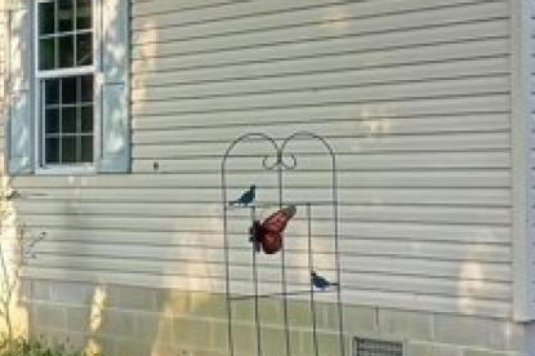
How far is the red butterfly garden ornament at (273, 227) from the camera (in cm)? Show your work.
Endpoints: (275, 209), (275, 254)
Real size ≈ 26.0 cm
Size in the image = 254 - 209 = 45 px
Focal length ≈ 1230 px
Depth = focal length · real size / size in the image = 1230 · 26.0 / 45 = 710.7 cm
